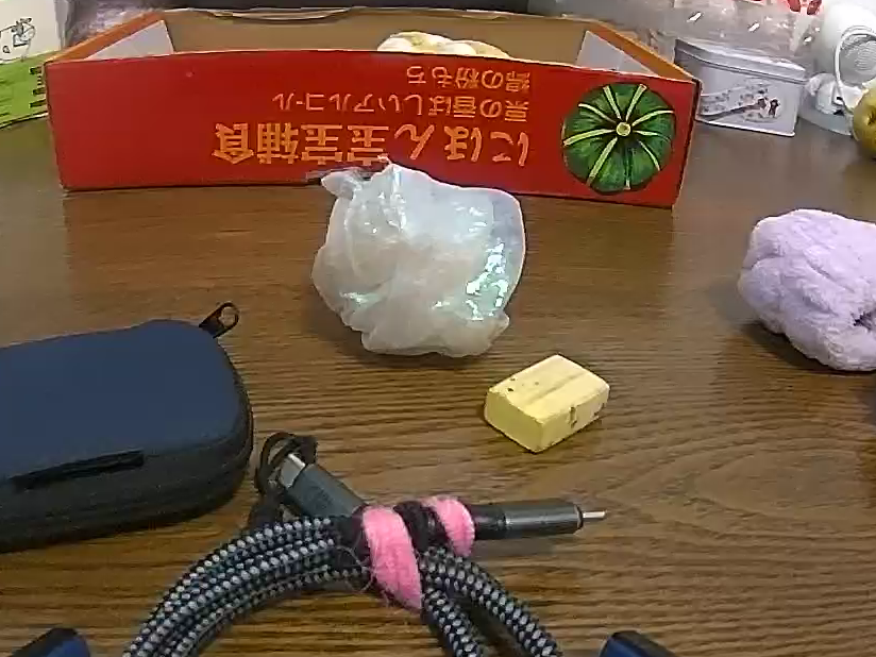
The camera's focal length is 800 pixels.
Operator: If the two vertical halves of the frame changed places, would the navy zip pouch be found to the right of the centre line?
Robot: yes
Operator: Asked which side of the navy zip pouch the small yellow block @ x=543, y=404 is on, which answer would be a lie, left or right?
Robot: left
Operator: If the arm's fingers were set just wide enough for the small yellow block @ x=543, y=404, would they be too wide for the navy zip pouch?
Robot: no
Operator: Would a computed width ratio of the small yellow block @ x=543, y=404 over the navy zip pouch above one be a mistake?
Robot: yes
